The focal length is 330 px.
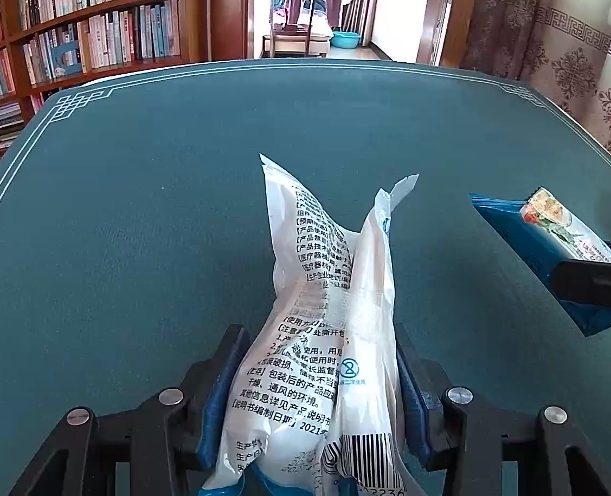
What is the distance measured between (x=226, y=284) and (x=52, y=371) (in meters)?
0.10

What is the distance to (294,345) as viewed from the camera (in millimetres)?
86

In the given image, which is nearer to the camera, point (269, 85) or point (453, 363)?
point (453, 363)

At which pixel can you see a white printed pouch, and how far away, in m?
[316, 324], 0.091 m

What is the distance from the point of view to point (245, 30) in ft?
3.47

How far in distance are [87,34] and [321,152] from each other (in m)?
1.23

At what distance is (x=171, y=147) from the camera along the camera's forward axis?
0.783 ft

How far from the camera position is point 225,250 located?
0.17 meters

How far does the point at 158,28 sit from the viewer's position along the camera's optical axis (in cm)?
87.7

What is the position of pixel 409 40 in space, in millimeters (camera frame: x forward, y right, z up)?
(2645, 981, 1999)

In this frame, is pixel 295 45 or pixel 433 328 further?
pixel 295 45

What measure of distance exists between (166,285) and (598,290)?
0.20m

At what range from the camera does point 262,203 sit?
0.20m

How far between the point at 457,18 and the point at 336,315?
604mm

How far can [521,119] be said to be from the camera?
34.2 cm

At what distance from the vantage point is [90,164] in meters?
0.22

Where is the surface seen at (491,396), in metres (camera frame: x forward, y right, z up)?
(0.125, 0.085, -0.069)

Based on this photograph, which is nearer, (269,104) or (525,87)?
(269,104)
